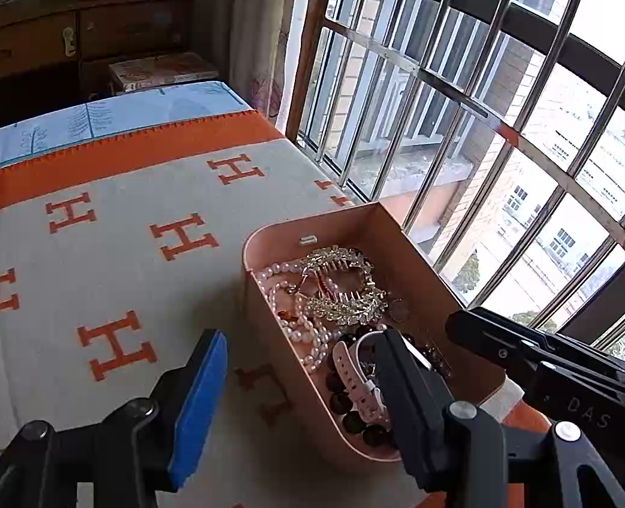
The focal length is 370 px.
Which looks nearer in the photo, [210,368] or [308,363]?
[210,368]

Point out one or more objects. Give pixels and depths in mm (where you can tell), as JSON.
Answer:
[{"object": "pink watch", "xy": [359, 380], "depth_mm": 206}, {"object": "barred window", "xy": [539, 80]}, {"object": "pink tray", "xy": [308, 403], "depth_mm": 196}, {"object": "blanket", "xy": [17, 260], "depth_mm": 236}]

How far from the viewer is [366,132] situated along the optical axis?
0.85 meters

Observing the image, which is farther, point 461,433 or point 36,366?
point 36,366

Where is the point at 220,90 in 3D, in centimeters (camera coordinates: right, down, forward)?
(-13.7, -24.7, 50.4)

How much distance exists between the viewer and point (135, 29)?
2.677 ft

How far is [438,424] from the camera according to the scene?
0.243 feet

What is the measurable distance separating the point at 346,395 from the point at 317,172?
0.25 meters

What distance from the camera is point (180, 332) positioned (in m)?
0.24

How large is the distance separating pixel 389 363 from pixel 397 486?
151 millimetres

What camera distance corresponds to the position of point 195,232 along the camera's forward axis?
302mm

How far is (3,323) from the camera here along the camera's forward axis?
0.650ft

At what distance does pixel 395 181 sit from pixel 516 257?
1.118ft

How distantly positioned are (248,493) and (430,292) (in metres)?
0.19

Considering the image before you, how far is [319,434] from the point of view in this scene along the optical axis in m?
0.19

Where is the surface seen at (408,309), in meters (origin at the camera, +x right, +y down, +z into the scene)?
(0.078, 0.045, 0.288)

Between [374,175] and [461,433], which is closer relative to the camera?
[461,433]

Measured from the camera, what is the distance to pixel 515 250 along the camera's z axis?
0.58 metres
